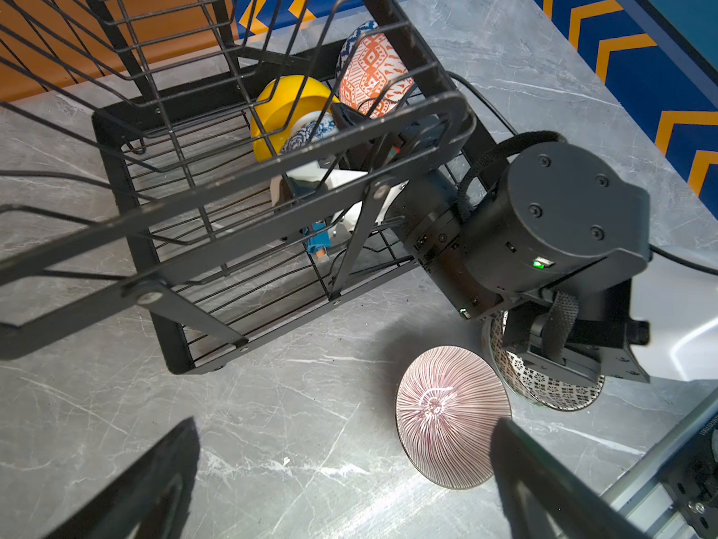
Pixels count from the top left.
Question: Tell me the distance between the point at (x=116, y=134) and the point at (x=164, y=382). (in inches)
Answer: 10.5 in

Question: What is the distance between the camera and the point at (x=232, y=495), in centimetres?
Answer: 29.2 cm

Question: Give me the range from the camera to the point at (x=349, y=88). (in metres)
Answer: 0.414 m

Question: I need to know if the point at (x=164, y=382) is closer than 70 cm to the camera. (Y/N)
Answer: Y

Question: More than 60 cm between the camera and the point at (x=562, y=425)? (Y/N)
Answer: N

